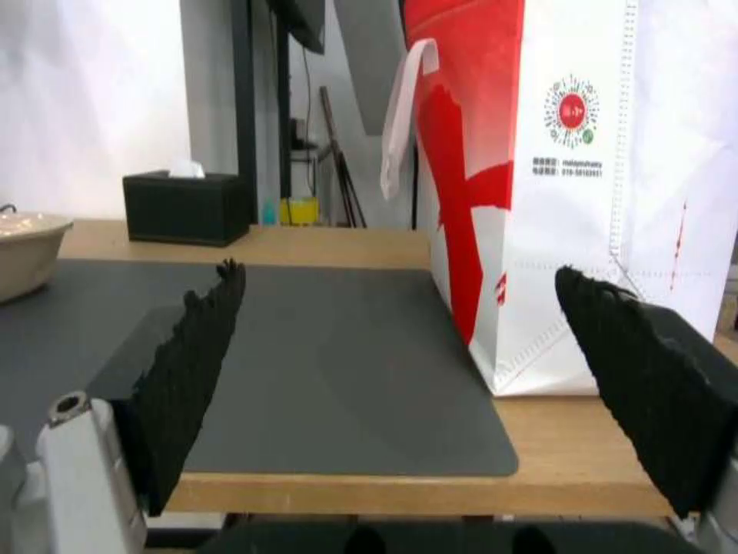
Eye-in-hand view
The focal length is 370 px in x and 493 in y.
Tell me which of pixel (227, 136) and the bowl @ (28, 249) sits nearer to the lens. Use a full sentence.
Of pixel (227, 136) and the bowl @ (28, 249), the lower depth value goes to the bowl @ (28, 249).

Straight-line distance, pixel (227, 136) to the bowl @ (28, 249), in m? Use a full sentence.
distance from pixel (227, 136) to the bowl @ (28, 249) is roughly 0.65 m

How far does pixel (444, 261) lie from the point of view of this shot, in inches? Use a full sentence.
Relative to the camera, pixel (444, 261) sits at a depth of 16 in.

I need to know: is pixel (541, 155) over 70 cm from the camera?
no

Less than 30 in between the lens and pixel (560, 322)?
yes

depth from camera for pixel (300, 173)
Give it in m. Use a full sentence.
Looking through the camera, pixel (300, 173) is about 1.97 m away.

